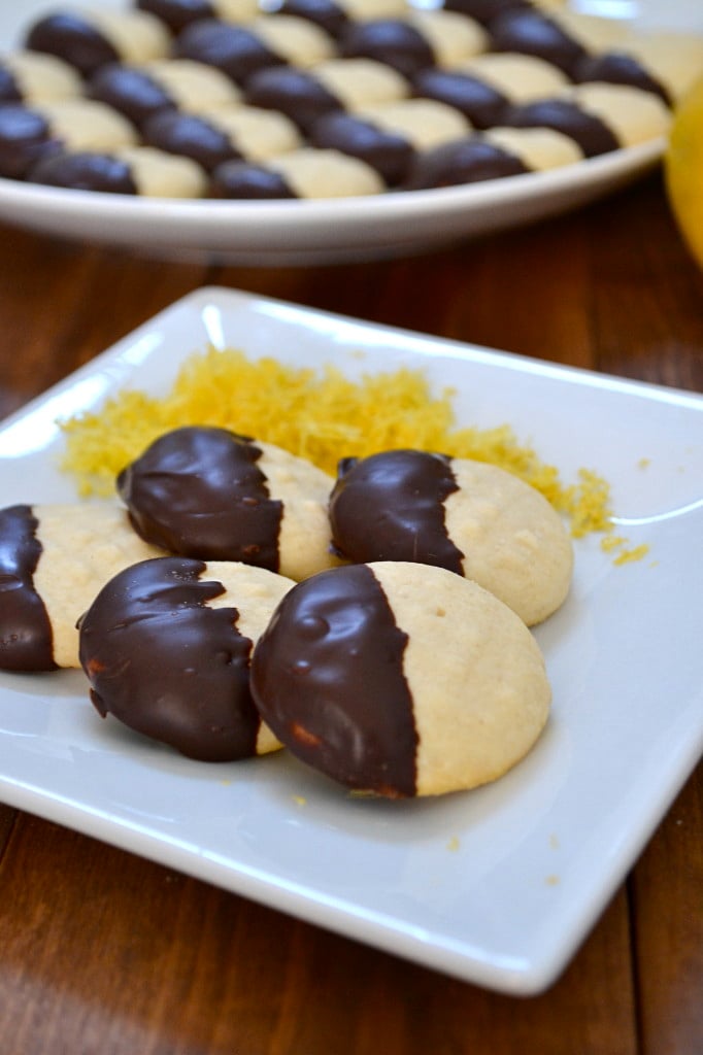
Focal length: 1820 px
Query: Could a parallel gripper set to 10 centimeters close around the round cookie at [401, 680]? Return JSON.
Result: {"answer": true}
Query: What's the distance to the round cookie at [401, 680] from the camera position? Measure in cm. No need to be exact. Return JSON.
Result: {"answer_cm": 30}
